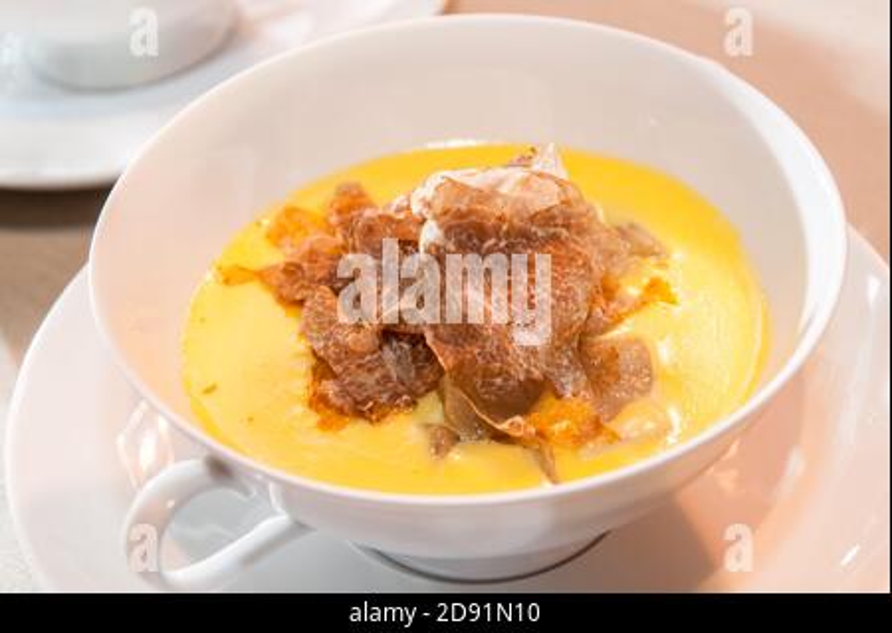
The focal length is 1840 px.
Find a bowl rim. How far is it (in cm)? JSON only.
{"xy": [540, 491], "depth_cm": 24.2}
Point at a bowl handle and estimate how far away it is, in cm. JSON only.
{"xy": [163, 512], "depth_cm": 25.9}
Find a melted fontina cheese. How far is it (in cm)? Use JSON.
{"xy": [395, 447], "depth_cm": 28.2}
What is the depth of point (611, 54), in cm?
33.4
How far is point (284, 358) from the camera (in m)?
0.302
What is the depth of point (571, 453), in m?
0.277
